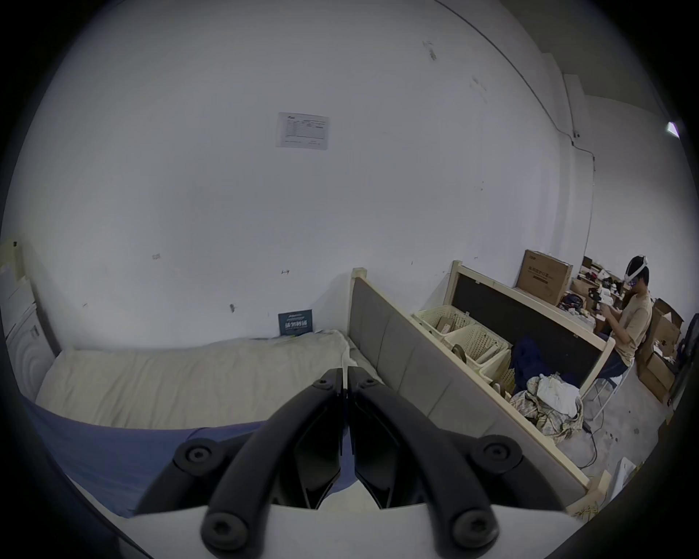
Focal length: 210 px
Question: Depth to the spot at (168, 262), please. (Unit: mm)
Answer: 669 mm

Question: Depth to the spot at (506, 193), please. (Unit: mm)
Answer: 1354 mm

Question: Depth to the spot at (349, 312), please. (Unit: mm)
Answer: 1037 mm

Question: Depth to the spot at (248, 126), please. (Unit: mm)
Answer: 615 mm

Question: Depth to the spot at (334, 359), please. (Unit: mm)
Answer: 843 mm

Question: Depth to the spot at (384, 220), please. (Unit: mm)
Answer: 1020 mm

